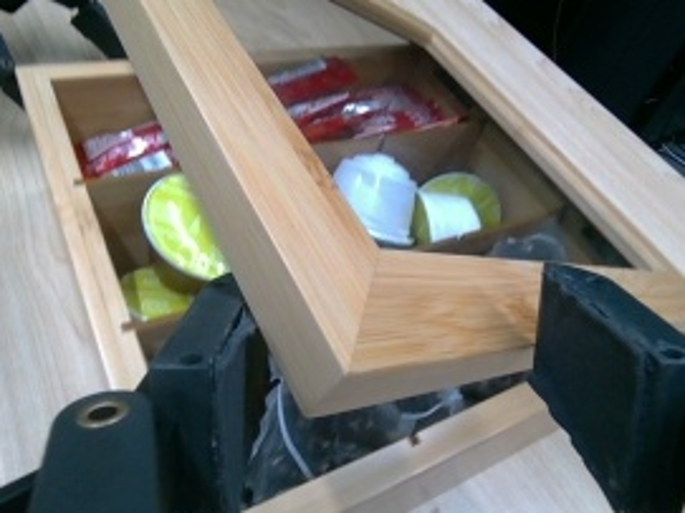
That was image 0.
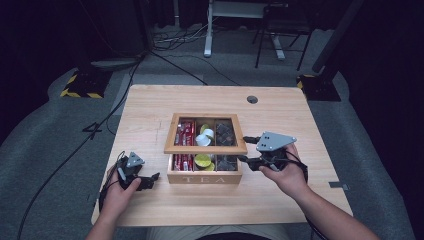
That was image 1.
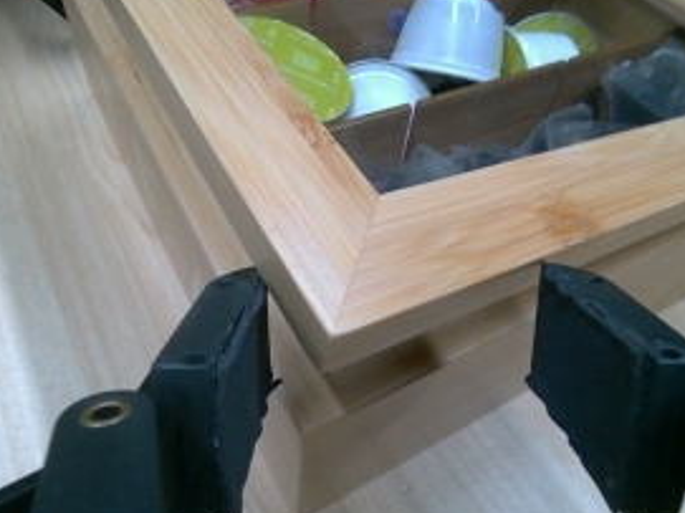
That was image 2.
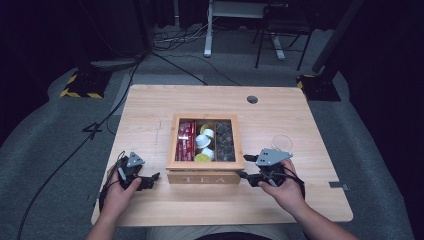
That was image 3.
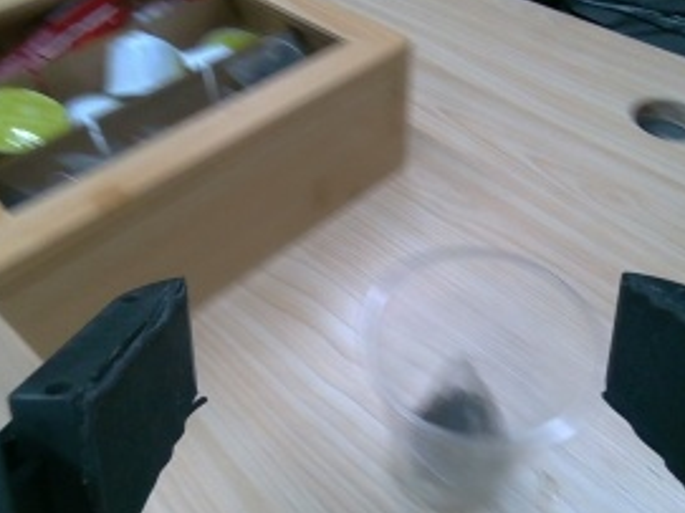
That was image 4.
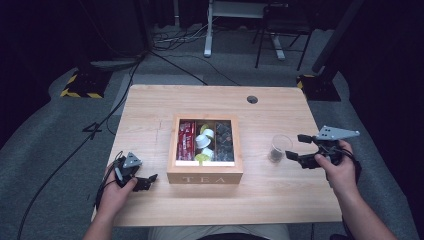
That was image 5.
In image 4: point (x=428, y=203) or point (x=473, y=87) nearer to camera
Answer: Comparing point (x=428, y=203) with point (x=473, y=87), the nearer to the camera is point (x=428, y=203).
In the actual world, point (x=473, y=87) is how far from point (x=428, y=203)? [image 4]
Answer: The vector from point (x=473, y=87) to point (x=428, y=203) has a length of 131 mm.
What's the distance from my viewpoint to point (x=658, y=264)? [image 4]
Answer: From the lens, point (x=658, y=264) is about 293 mm away.
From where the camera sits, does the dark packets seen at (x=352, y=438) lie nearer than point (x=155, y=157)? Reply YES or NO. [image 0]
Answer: YES
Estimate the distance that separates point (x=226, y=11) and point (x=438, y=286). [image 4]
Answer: The segment joining point (x=226, y=11) and point (x=438, y=286) has a length of 263 mm.
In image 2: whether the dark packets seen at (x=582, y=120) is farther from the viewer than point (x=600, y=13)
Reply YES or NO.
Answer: NO
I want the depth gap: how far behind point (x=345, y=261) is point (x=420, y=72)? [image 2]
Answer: The additional distance from the camera to point (x=420, y=72), beyond point (x=345, y=261), is 128 mm.
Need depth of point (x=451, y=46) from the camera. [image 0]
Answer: Measured from the camera, point (x=451, y=46) is 336 mm away.
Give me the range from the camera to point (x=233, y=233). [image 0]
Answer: From where the picture was taken, point (x=233, y=233) is about 96 mm away.
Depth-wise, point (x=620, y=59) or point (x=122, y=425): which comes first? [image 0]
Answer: Of point (x=620, y=59) and point (x=122, y=425), the camera is closer to point (x=122, y=425).
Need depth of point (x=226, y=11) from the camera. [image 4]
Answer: From where the picture was taken, point (x=226, y=11) is about 371 mm away.
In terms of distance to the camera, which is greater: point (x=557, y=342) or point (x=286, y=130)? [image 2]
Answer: Between point (x=557, y=342) and point (x=286, y=130), the greater distance from the camera belongs to point (x=286, y=130).
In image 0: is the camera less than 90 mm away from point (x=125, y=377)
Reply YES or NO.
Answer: NO
